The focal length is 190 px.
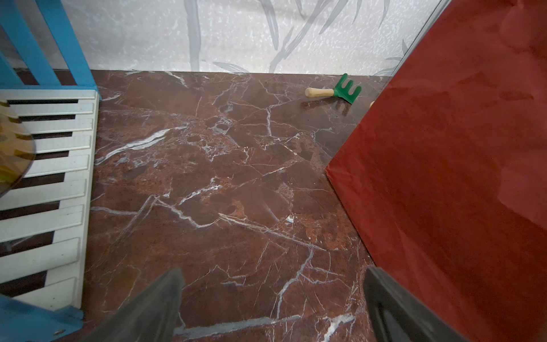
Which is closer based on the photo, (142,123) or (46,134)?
(46,134)

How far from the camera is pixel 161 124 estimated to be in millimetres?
297

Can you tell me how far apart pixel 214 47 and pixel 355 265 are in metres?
0.48

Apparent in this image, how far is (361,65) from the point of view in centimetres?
69.5

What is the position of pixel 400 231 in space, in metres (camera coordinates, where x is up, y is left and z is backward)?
(-0.066, -0.145, -0.217)

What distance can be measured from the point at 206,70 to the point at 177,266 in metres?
0.41

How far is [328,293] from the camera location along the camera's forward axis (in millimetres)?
210

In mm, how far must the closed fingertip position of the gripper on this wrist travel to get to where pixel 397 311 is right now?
52

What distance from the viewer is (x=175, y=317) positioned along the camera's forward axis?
9.0cm

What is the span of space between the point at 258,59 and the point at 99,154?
1.325ft

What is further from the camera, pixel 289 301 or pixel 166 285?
pixel 289 301

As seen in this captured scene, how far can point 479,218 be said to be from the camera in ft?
0.51

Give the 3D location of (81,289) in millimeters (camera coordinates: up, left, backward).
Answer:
(-91, 154, -155)

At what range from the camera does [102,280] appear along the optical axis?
168 mm

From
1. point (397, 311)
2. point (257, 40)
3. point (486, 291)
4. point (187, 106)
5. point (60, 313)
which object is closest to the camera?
point (397, 311)

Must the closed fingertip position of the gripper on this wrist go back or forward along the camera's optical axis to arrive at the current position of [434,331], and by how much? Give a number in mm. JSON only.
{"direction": "back", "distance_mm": 38}

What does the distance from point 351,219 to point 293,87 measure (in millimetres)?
342

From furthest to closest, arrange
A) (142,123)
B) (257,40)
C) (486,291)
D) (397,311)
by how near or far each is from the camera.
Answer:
(257,40) → (142,123) → (486,291) → (397,311)

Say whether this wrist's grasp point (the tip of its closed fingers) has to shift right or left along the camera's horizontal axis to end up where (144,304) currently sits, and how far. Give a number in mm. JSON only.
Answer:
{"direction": "left", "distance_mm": 47}

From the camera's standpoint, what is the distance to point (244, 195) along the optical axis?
0.848 ft

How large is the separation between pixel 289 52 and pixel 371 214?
458 mm

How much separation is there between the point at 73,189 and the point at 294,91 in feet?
1.41

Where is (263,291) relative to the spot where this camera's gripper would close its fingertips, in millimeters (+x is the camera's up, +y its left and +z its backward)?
(-65, 10, -100)

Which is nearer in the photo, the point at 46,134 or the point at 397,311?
the point at 397,311

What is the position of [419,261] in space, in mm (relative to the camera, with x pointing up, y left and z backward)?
(-91, -155, -202)

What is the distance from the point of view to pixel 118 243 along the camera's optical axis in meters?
0.19

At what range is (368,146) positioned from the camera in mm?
244
